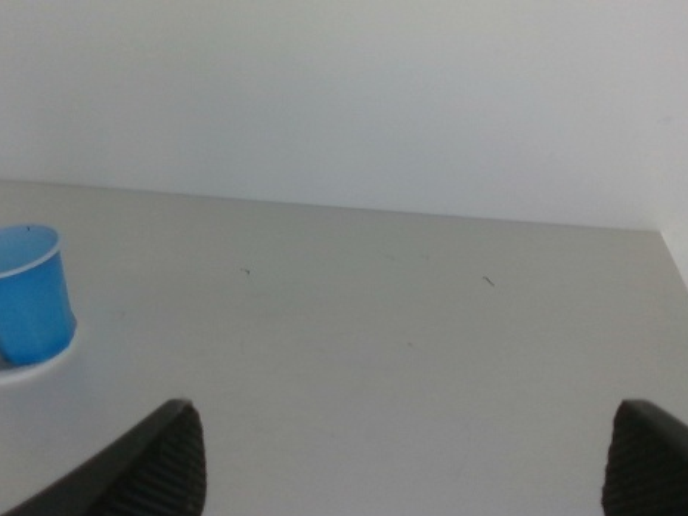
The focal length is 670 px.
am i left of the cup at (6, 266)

No.

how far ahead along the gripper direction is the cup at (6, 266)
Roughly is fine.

0.32 m ahead.

